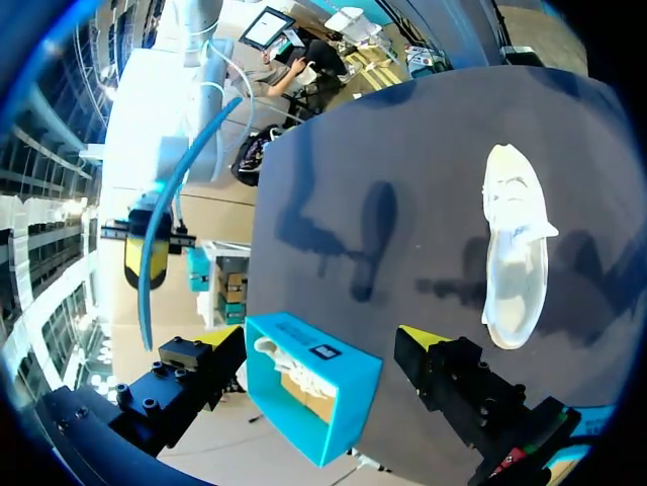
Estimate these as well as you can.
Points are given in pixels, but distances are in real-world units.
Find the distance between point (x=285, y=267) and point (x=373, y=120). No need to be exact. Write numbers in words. Twenty inches
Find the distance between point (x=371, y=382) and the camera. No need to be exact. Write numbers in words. Fifteen inches
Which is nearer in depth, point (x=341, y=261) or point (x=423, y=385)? Point (x=423, y=385)
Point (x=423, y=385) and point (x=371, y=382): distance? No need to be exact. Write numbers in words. Fifteen inches
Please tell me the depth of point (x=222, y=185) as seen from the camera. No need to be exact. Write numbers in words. Seventy-seven inches
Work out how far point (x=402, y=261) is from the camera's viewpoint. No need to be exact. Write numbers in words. Fifteen inches
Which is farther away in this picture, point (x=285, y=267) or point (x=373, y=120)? Point (x=285, y=267)
